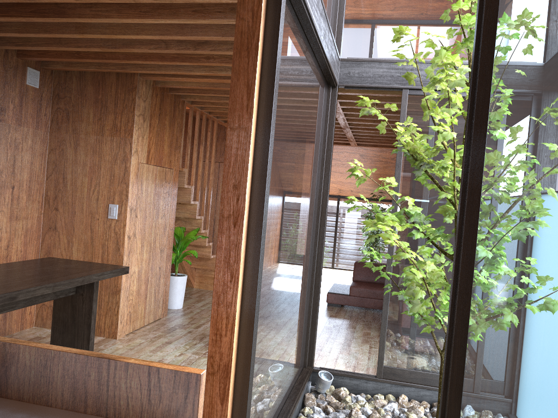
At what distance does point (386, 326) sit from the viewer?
3.77m

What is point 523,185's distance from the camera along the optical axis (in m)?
1.66

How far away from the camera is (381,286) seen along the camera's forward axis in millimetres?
6420

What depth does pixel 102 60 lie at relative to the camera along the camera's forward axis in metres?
3.75

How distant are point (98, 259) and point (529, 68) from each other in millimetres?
3701

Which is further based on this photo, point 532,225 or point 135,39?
point 135,39

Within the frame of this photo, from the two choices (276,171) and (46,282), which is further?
(46,282)

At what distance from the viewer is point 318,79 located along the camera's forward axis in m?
3.31

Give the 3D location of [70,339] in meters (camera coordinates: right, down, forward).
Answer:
(-1.65, 0.97, 3.68)

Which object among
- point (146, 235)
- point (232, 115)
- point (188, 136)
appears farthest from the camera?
point (188, 136)

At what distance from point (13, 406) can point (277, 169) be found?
4.98 feet

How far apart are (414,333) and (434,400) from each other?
0.52 metres

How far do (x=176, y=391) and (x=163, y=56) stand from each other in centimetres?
310

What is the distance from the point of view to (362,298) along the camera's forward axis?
247 inches

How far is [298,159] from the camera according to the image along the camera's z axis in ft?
9.39

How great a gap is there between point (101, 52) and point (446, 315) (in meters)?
3.13

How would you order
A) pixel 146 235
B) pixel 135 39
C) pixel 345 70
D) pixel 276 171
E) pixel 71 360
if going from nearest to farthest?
pixel 71 360 < pixel 276 171 < pixel 135 39 < pixel 345 70 < pixel 146 235

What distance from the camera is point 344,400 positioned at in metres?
3.62

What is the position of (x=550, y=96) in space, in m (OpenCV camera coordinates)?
(0.89, -0.39, 1.64)

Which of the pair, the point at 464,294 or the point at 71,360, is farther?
the point at 464,294

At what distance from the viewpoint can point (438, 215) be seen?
371 cm

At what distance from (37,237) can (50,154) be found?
29.5 inches

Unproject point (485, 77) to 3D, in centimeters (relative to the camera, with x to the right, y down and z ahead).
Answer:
(68, -46, 166)
